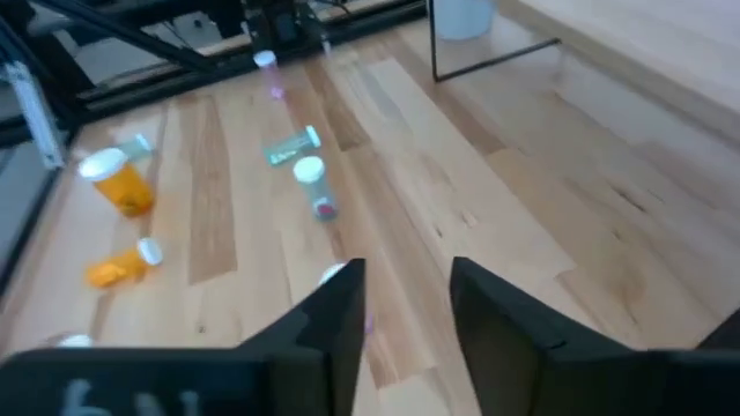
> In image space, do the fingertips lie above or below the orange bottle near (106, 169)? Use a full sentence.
The fingertips appear below the orange bottle near (106, 169) in the picture.
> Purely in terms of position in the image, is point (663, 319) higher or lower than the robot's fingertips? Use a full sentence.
In the image, point (663, 319) appears lower than the robot's fingertips.
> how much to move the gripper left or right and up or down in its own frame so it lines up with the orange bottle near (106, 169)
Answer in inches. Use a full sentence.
It's 11.2in to the left and 1.5in down in the gripper's frame.
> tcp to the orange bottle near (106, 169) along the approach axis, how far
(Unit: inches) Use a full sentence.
Counting only the direction the gripper points, the orange bottle near (106, 169) is ahead of the jaw tips by 10.6in.
